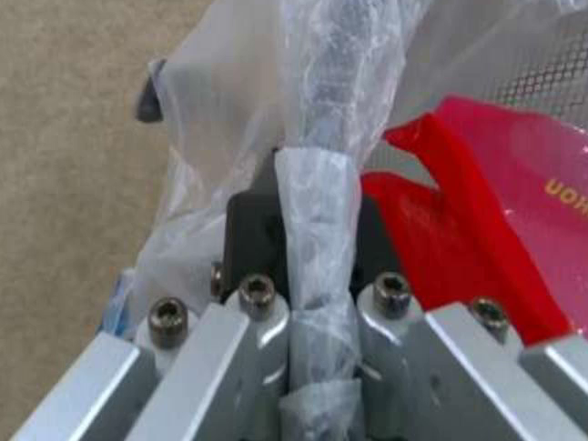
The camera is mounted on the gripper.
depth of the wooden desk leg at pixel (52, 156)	no wooden desk leg visible
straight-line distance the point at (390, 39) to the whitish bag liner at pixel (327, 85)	2.0 centimeters
